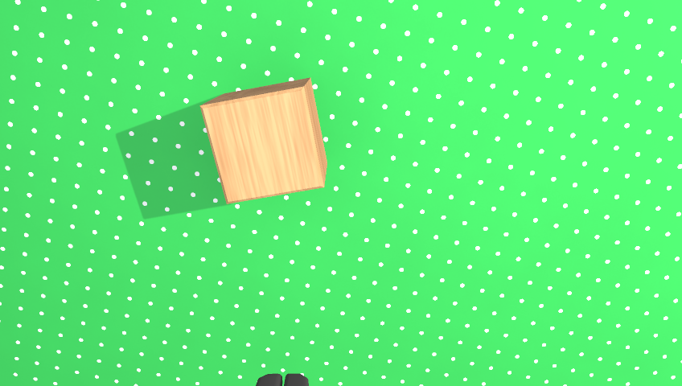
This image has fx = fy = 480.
**Please identify which of the surface at column 116, row 353 and the block @ column 266, row 141 is nearest the camera.**
The block @ column 266, row 141.

**Depth reading at the surface at column 95, row 197, in mm?**
262 mm.

**Find the distance between the surface at column 645, row 336 and the camera. (Unit: mm)**
288 mm.

**How far off is the surface at column 654, row 351 from whoever took this picture, in mm?**
291 mm.

**Tell me the distance between the camera and the surface at column 168, row 365. (Unit: mm)**
297 mm.

**How far does the surface at column 233, row 241 lie from the point of view of this shot, in mm?**
270 mm.

**Please give distance of the block @ column 266, row 141 from the surface at column 556, row 285. (Unit: mm)**
188 mm.

**Tell me the distance between the surface at column 168, row 365 and the surface at column 654, row 351. (Unit: mm)**
297 mm.

